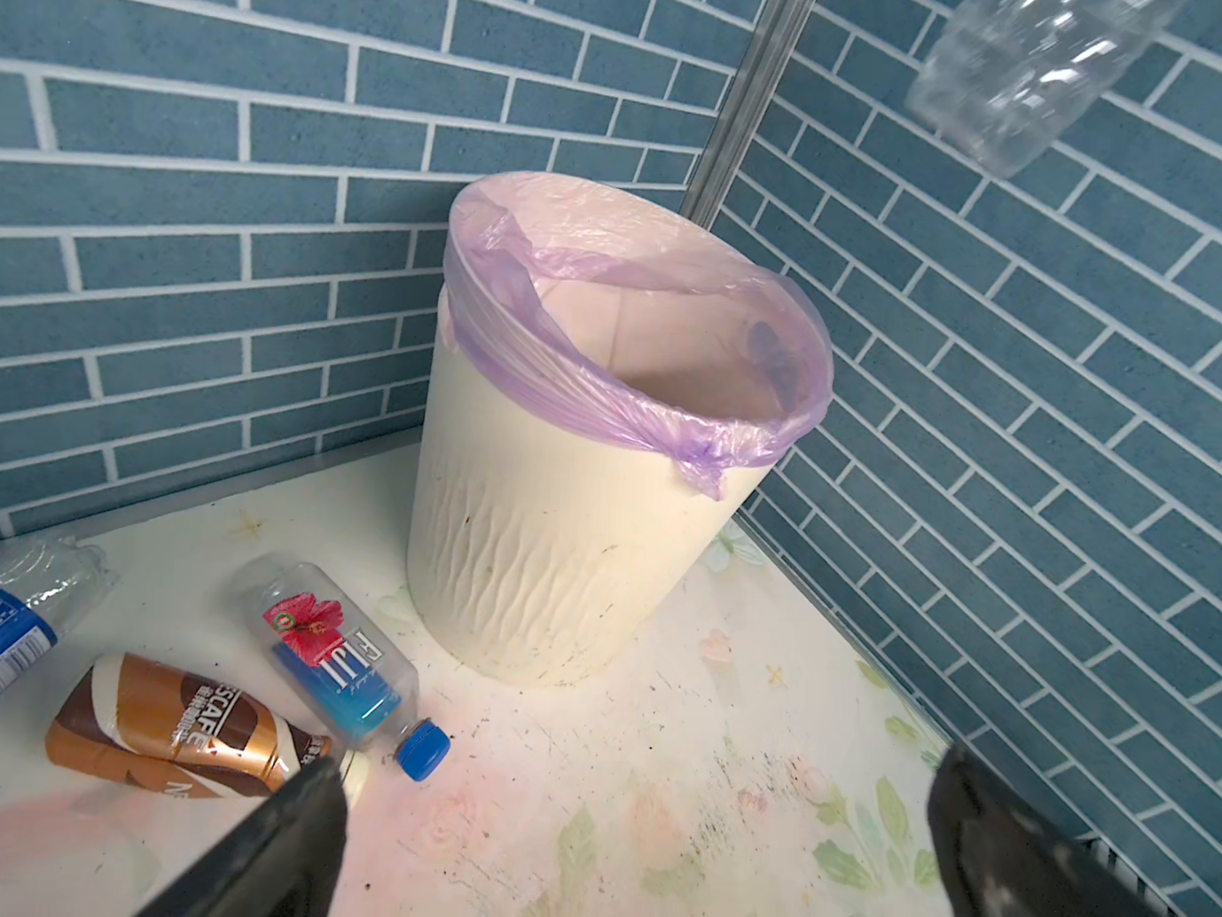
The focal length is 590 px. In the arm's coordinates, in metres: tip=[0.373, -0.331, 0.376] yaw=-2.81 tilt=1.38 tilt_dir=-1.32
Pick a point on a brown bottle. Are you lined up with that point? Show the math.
Brown bottle: at (175, 738)
Where the gripper would land if lowered vertically: below the image
Offset right in the image ≈ -0.143 m
Offset up in the image ≈ 0.124 m
Image right, in the arm's axes = (cos(yaw), sin(yaw)) = (cos(-2.81), sin(-2.81)) = (-0.946, -0.326)
Image up, in the arm's axes = (-sin(yaw), cos(yaw)) = (0.326, -0.946)
Move = offset right * image right + offset up * image up = -0.143 * (-0.946, -0.326) + 0.124 * (0.326, -0.946) = (0.176, -0.071) m
Goal = tip + move = (0.373, -0.331) + (0.176, -0.071) = (0.549, -0.402) m
Length of the move = sqrt(0.176^2 + (-0.071)^2) = 0.190 m
Lined up (within 0.02 m)? 0.190 >= 0.02, so no
